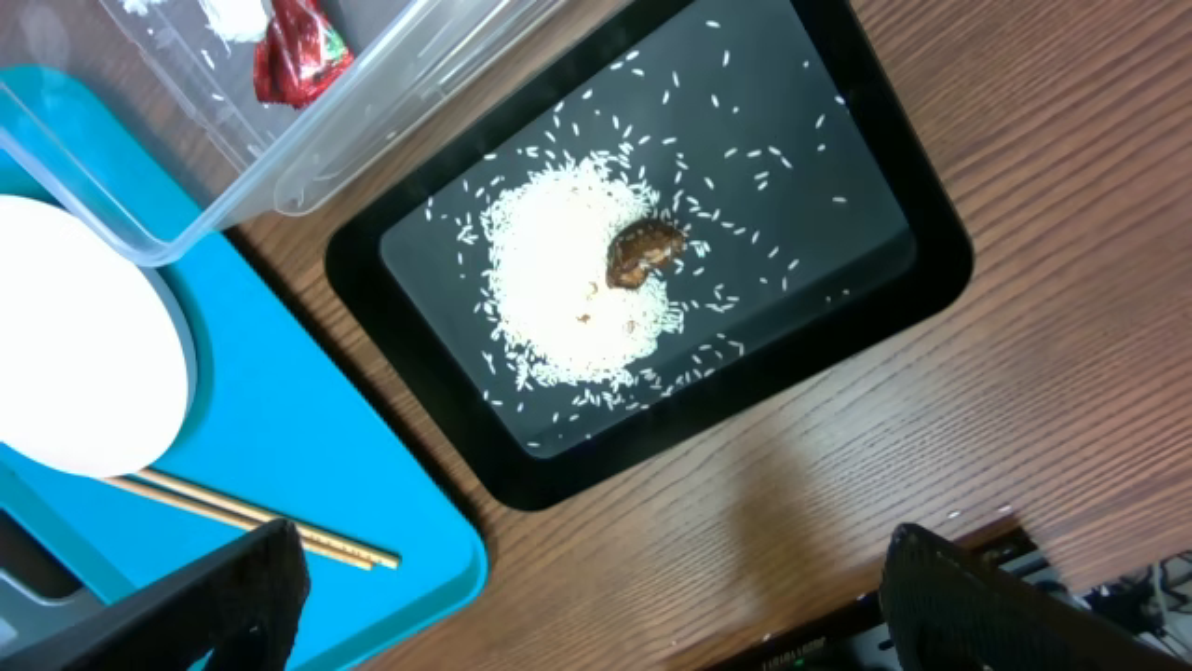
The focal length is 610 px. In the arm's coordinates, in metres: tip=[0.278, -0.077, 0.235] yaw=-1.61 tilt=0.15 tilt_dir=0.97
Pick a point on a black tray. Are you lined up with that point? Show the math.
Black tray: at (883, 269)
Where the gripper would land: (650, 254)
Error right in the image ~ 0.117 m
Error up in the image ~ -0.007 m
Image right, in the arm's axes = (cos(yaw), sin(yaw)) = (cos(-1.61), sin(-1.61)) = (-0.039, -0.999)
Image up, in the arm's axes = (-sin(yaw), cos(yaw)) = (0.999, -0.039)
Move = error right * image right + error up * image up = 0.117 * (-0.039, -0.999) + (-0.007) * (0.999, -0.039) = (-0.012, -0.117) m
Target = tip + move = (0.278, -0.077) + (-0.012, -0.117) = (0.266, -0.194) m
Distance to move = sqrt((-0.012)**2 + (-0.117)**2) = 0.118 m
Lined up (within 0.02 m)? 0.118 >= 0.02, so no
